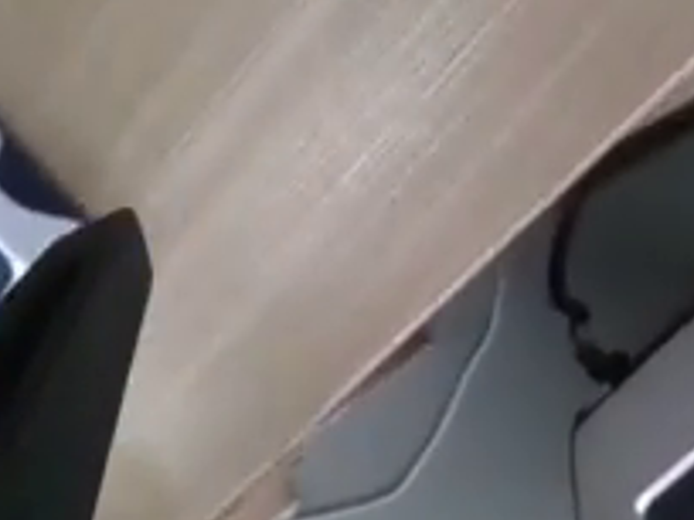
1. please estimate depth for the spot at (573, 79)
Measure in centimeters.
About 42.8 cm
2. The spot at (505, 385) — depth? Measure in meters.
About 1.256 m
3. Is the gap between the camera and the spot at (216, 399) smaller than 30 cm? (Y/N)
N
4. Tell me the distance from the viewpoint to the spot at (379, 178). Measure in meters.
About 0.481 m
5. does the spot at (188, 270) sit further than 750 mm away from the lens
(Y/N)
N
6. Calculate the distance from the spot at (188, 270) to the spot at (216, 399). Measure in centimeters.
About 6.5 cm
